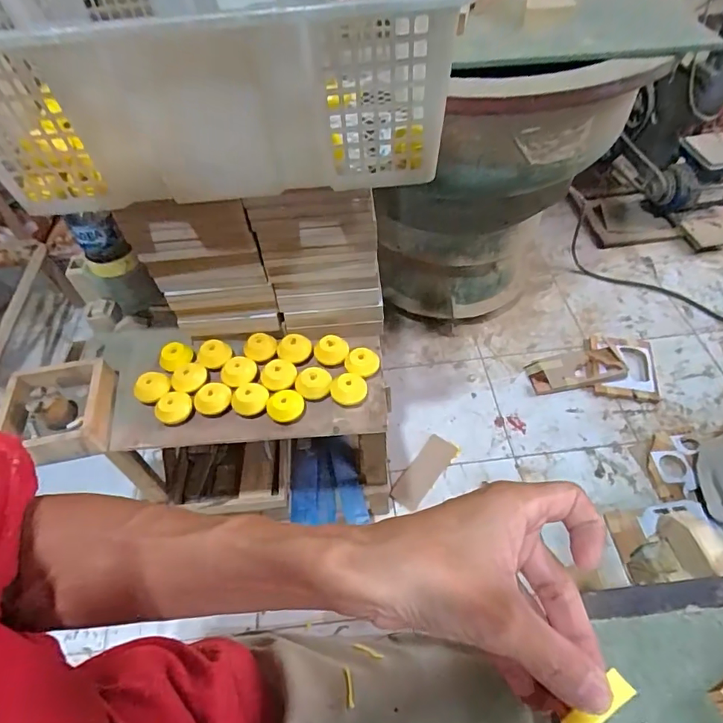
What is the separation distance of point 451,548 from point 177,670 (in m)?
0.302

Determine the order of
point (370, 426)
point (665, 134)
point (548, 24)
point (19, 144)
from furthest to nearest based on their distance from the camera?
point (665, 134) → point (548, 24) → point (370, 426) → point (19, 144)

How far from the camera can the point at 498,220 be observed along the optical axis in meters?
1.008

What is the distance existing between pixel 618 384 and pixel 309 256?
94.2 centimetres

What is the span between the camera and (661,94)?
1.412m

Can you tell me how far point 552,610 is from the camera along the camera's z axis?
224 millimetres

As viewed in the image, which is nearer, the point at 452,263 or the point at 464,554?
the point at 464,554

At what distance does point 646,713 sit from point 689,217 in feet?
5.336

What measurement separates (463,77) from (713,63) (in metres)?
1.030

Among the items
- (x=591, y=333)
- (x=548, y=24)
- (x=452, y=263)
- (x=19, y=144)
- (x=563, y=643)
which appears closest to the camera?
(x=563, y=643)

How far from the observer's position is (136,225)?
53.7 centimetres

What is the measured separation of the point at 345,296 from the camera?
660mm

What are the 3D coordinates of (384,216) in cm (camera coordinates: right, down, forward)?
(5.4, -33.6, 109.8)

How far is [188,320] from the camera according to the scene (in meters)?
0.680

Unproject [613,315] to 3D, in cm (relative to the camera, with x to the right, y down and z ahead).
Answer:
(70.9, -12.9, 133.5)

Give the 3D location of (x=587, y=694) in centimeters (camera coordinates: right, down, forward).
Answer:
(9.2, 13.5, 19.2)

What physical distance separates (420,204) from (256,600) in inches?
36.31

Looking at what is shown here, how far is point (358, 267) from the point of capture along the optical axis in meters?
0.614

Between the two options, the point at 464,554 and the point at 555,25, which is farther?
the point at 555,25

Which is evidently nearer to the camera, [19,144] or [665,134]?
[19,144]

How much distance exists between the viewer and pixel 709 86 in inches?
52.23

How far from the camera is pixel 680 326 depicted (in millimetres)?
1305

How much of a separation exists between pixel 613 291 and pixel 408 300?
616mm
